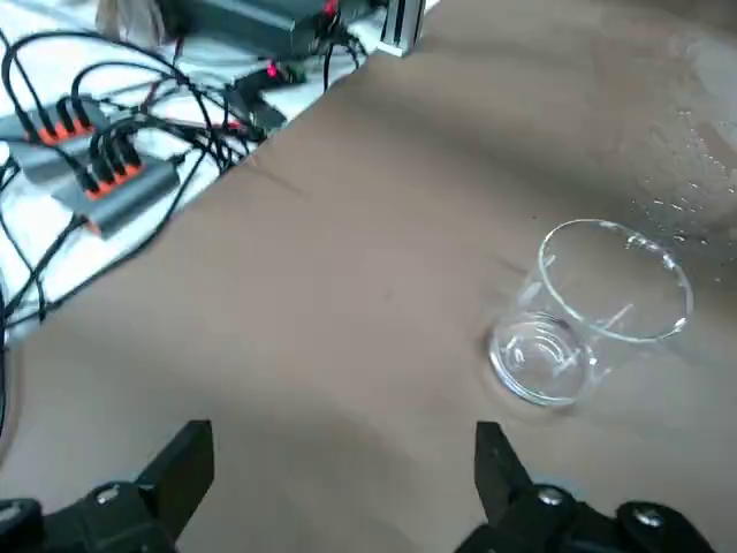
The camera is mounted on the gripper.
Range to the surface at (63, 181)?
A: 61.4cm B: 43.2cm C: 87.3cm
-> B
Range to the surface at (85, 163)?
A: 42.7cm B: 175.8cm C: 86.7cm D: 356.8cm
-> A
Range to the surface at (651, 357)?
A: 38.1cm B: 74.3cm
-> A
Range to the surface at (388, 260)?
A: 107.5cm B: 41.6cm C: 66.9cm D: 172.9cm
-> B
Range to the surface at (302, 464)?
A: 15.9cm B: 58.2cm C: 30.4cm
-> C
Range to the surface at (151, 283)?
A: 22.9cm B: 101.8cm C: 37.7cm D: 61.9cm
-> C
